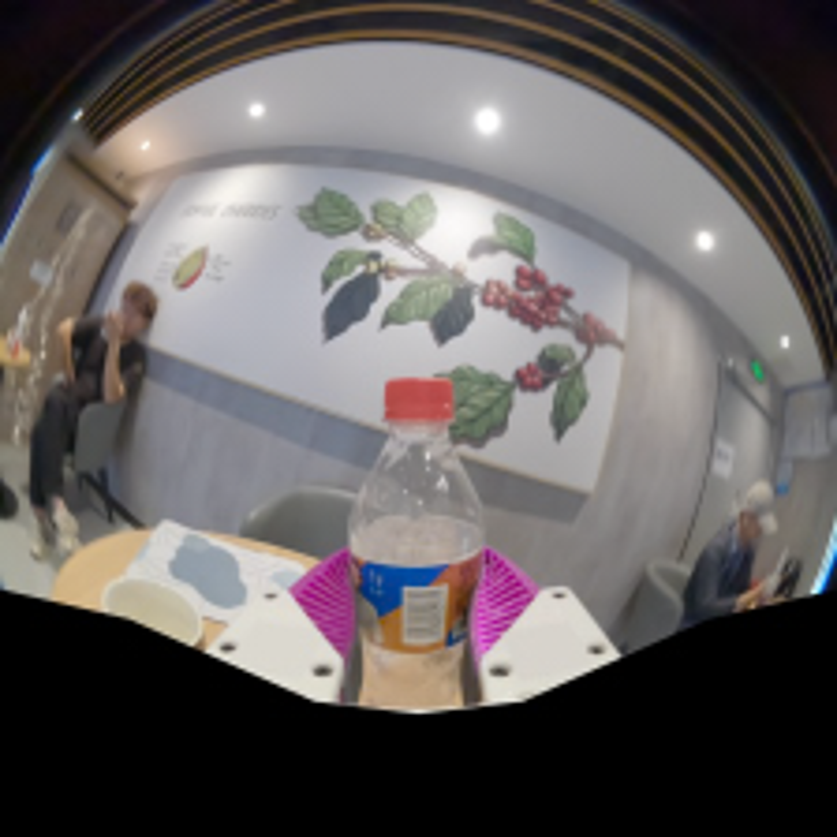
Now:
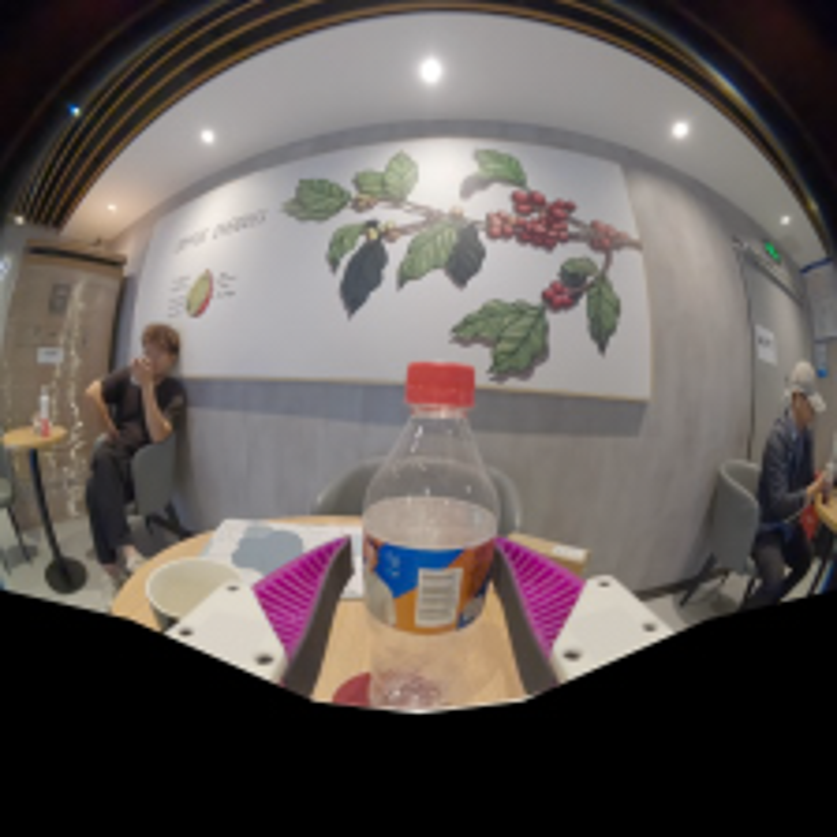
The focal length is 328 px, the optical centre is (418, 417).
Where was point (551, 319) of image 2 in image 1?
[517, 397]
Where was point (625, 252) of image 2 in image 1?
[607, 348]
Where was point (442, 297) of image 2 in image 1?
[419, 348]
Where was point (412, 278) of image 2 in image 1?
[396, 322]
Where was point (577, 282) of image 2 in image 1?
[552, 367]
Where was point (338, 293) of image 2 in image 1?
[321, 314]
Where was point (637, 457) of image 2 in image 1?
[567, 543]
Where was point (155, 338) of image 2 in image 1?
[135, 296]
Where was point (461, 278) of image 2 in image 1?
[443, 335]
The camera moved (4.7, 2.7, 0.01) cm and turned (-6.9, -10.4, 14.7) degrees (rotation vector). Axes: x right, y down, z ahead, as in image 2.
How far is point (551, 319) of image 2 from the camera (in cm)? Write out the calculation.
Match in image 1: (517, 397)
Lens distortion: too large to triangulate
Estimated depth ≈ 113.3 cm
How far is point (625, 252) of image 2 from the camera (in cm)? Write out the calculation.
Match in image 1: (607, 348)
Lens distortion: too large to triangulate
Estimated depth ≈ 104.5 cm
